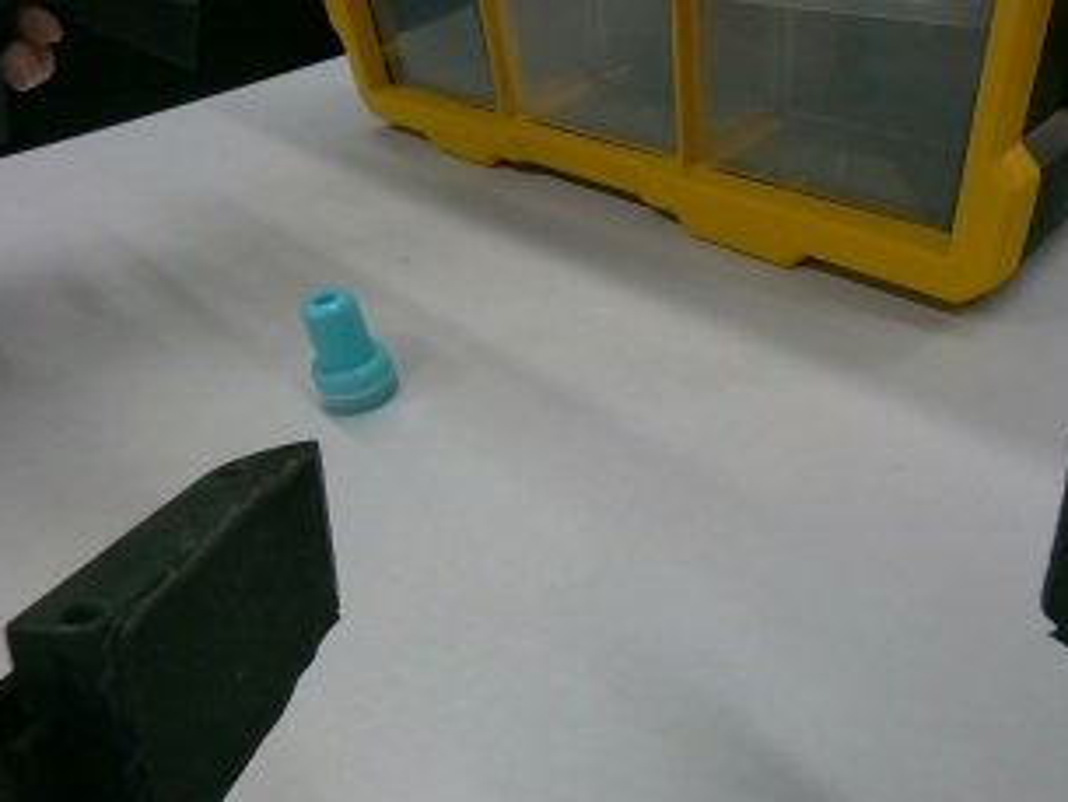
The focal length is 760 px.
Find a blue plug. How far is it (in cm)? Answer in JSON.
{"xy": [355, 376], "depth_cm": 24.4}
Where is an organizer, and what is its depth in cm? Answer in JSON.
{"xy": [880, 138], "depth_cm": 25.2}
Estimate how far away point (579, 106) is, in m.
0.35
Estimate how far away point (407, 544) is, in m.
0.20
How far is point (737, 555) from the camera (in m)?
0.19
